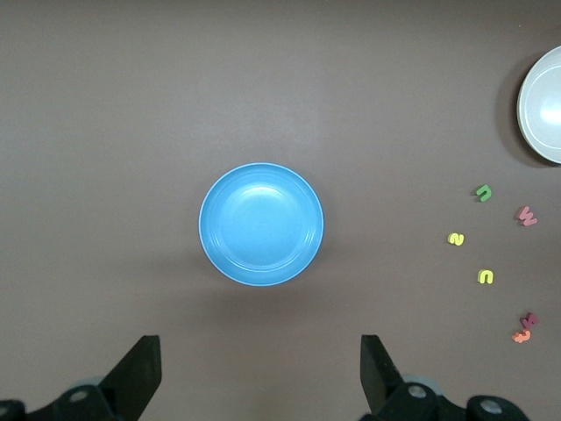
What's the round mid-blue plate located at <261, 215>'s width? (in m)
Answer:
The estimated width of the round mid-blue plate located at <261, 215> is 0.196 m.
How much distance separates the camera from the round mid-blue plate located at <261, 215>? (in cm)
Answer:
The round mid-blue plate located at <261, 215> appears at a camera distance of 55.6 cm.
